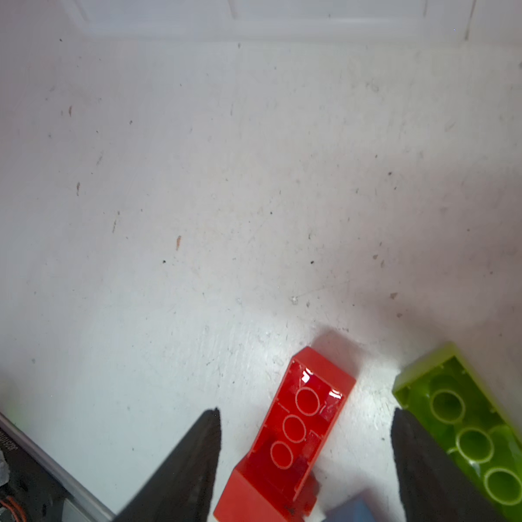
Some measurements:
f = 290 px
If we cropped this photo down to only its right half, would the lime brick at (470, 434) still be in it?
Yes
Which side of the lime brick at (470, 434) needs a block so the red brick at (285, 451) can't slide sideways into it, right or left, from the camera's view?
Left
